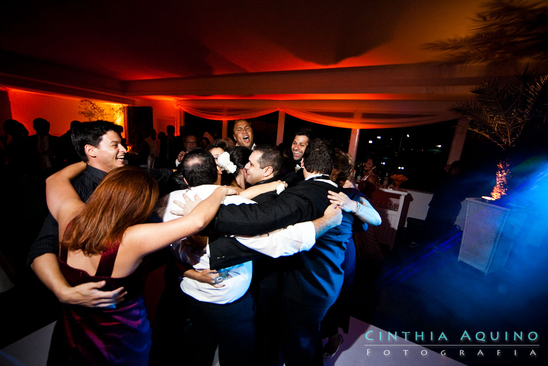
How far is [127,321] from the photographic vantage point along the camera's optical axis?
1.12m

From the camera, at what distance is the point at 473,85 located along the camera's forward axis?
3.27 m

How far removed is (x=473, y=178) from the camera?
4.15 meters

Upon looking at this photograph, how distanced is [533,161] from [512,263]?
1.60m

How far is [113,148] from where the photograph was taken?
1.46 metres

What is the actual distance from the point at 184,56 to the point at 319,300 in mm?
4852

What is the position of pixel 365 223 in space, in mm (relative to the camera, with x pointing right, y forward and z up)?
(789, 1883, -354)

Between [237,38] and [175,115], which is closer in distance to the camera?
[237,38]

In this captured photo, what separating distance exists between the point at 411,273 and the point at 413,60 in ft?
10.9

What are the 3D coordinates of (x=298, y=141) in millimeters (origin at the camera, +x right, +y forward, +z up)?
(327, 2859, 550)

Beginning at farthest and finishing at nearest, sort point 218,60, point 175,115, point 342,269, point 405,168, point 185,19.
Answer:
point 175,115 > point 405,168 > point 218,60 > point 185,19 > point 342,269

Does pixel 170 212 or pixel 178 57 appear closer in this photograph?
pixel 170 212

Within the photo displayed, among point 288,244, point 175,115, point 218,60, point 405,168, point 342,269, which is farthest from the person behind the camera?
point 175,115

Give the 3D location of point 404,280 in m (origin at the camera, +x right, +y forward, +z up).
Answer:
(1.91, 3.19, -1.43)

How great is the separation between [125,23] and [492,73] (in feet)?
17.4

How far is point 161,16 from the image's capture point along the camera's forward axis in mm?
2744

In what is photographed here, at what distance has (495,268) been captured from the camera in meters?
3.37

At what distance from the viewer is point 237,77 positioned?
541 cm

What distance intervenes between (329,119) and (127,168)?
5.43 meters

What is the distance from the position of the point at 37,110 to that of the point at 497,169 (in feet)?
43.7

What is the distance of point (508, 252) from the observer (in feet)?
10.8

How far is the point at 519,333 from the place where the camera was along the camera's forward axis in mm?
2391
